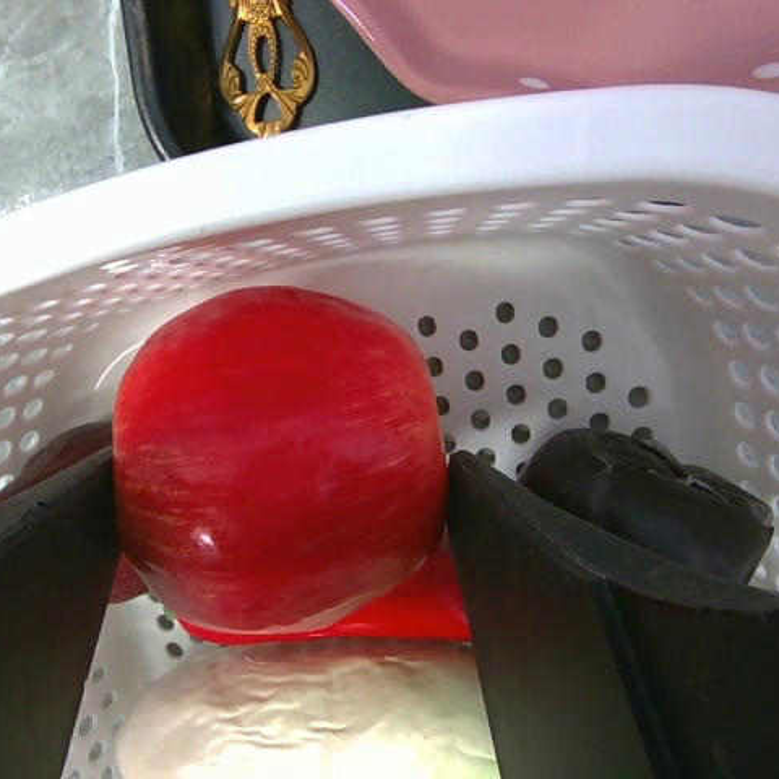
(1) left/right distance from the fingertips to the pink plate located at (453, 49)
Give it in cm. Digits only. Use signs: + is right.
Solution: +3.9
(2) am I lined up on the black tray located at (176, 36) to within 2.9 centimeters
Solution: nope
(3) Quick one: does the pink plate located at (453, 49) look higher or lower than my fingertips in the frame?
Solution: higher
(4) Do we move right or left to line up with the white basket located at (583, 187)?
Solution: right
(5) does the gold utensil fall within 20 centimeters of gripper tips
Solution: yep
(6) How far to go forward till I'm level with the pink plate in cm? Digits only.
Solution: 7.2
